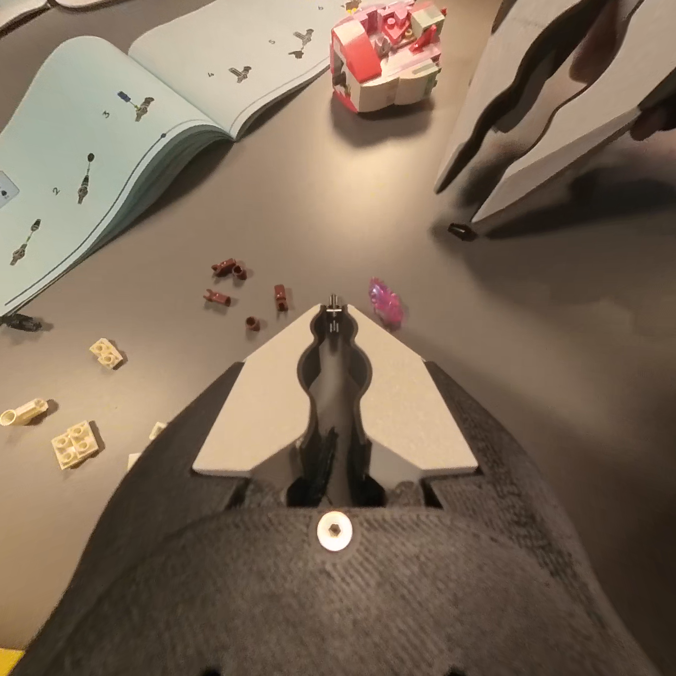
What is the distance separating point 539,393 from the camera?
0.456ft

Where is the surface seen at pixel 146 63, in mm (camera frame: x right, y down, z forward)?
(-142, -204, 211)

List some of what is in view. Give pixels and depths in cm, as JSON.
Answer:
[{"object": "open instruction booklet", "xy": [109, 121], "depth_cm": 17.2}, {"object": "grey table", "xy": [365, 219], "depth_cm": 17.1}]

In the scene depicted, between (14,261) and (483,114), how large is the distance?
27.1 centimetres

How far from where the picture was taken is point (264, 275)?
6.43 inches

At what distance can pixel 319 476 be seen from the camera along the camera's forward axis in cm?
13.2

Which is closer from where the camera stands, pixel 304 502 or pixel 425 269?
pixel 304 502

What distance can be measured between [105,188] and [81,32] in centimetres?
18.4

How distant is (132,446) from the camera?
13.9cm

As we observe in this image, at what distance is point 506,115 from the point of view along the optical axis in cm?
15.4

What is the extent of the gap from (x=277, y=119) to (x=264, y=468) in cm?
22.6

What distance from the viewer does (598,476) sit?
0.127 m

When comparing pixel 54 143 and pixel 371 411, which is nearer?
pixel 371 411

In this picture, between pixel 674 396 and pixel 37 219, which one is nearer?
pixel 674 396

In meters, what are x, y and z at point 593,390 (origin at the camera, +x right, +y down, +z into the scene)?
(0.125, 0.026, 0.138)

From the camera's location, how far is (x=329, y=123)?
0.635ft

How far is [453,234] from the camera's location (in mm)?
166

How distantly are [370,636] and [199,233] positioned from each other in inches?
7.54
